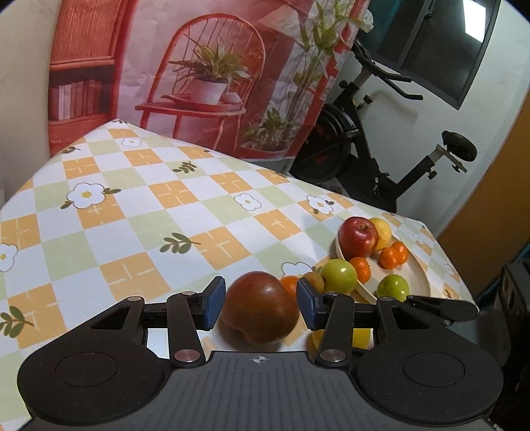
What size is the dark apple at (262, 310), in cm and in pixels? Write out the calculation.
Actual span ≈ 6.2 cm
Endpoints: (231, 284), (289, 333)
Span in the image = √((289 − 231)² + (333 − 284)²) = 76 px
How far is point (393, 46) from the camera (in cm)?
118.4
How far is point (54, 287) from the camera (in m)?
0.164
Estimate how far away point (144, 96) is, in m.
0.612
